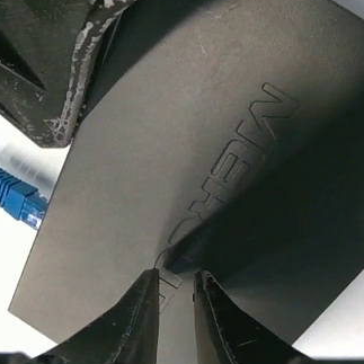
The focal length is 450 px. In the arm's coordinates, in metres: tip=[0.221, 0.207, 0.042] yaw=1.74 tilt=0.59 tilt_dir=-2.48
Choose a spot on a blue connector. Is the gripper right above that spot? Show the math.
Blue connector: pixel (11, 194)
Spot straight below the gripper: (185, 257)
Gap right in the picture ≈ -0.075 m
Gap up in the picture ≈ 0.016 m
Picture right, in the arm's axes = (cos(yaw), sin(yaw)) = (cos(1.74), sin(1.74)) = (-0.168, 0.986)
Picture up, in the arm's axes = (-sin(yaw), cos(yaw)) = (-0.986, -0.168)
Move = gap right × picture right + gap up × picture up = -0.075 × (-0.168, 0.986) + 0.016 × (-0.986, -0.168) = (-0.003, -0.077) m
Target = tip + move = (0.221, 0.207) + (-0.003, -0.077) = (0.218, 0.130) m
Distance to move = √((-0.003)² + (-0.077)²) = 0.077 m
Lined up (within 0.02 m)? 0.077 ≥ 0.02, so no
